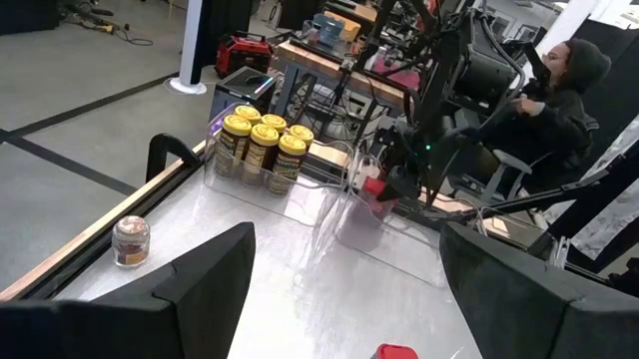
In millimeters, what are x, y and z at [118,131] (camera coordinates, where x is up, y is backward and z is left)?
(322, -2021, 1280)

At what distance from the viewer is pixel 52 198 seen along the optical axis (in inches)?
57.42

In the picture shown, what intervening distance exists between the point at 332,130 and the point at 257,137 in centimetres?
226.2

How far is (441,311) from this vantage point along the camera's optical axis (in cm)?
52.6

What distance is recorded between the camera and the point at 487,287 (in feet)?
0.263

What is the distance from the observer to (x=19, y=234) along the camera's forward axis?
1.273 m

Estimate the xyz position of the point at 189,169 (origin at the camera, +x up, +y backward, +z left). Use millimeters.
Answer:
(24, -582, 238)

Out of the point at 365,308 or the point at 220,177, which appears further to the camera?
the point at 220,177

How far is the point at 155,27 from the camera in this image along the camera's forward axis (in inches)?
148.27

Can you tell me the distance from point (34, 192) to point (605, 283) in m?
2.087

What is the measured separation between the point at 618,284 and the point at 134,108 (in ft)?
8.727

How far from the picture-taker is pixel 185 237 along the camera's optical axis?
470mm

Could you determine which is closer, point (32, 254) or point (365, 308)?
point (365, 308)

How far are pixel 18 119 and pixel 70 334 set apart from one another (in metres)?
2.463

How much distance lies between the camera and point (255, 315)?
16.21 inches

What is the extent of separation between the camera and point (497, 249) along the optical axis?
82mm

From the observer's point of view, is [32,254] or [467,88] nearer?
[467,88]
